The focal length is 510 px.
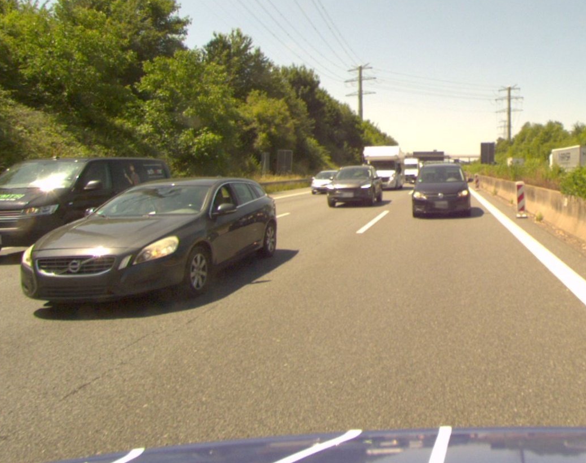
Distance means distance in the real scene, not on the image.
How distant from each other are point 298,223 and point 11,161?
13.1 m

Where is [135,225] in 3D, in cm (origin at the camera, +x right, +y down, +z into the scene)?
(-217, -14, 878)

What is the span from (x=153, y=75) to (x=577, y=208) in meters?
31.5

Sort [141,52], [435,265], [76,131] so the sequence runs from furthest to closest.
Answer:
[141,52] → [76,131] → [435,265]

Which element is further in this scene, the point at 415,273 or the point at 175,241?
the point at 415,273

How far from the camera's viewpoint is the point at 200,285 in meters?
7.10

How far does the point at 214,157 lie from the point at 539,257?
108 feet

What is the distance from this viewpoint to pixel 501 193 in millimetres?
22496

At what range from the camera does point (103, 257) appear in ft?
21.0

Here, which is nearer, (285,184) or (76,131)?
(76,131)

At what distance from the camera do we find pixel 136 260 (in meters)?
6.39

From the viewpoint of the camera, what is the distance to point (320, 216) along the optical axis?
722 inches

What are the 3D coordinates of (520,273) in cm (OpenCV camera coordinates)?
(341, 69, 722)

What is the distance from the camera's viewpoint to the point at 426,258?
8.98m

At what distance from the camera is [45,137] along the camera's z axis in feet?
91.8

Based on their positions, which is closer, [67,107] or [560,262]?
[560,262]

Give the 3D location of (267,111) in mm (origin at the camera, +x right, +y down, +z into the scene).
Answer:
(-1915, -11691, 52027)

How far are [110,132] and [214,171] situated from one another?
261 inches

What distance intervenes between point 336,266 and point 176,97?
32.0m

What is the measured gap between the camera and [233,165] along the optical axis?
1748 inches

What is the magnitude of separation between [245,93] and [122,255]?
56.1 meters

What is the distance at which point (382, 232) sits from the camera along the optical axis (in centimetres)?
1292

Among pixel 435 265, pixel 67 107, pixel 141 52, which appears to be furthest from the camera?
pixel 141 52
